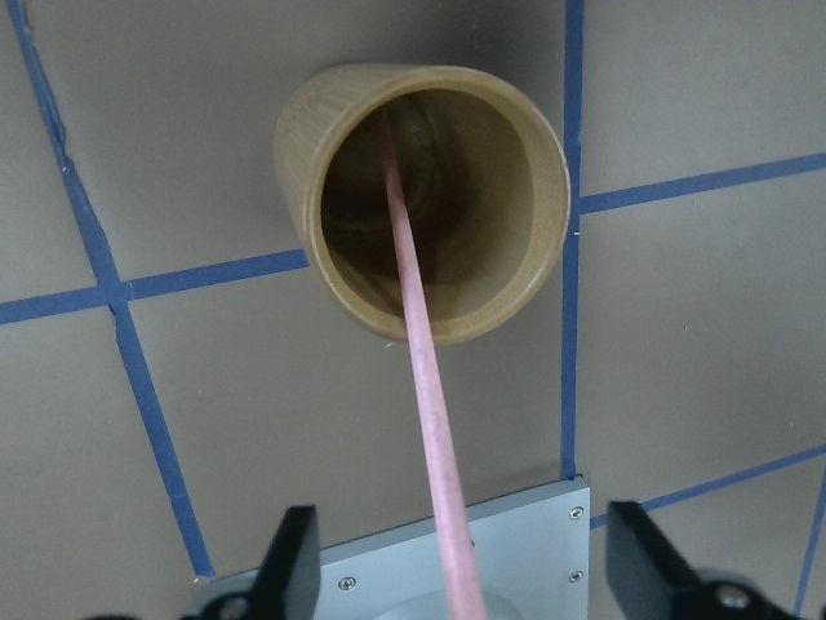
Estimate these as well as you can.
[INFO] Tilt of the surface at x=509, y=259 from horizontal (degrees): 86 deg
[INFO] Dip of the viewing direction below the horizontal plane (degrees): 62 deg
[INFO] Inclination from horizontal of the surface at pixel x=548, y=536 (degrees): 1 deg
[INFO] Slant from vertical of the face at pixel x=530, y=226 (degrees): 11 deg
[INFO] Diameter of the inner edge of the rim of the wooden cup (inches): 3 inches
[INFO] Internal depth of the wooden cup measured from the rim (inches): 5 inches
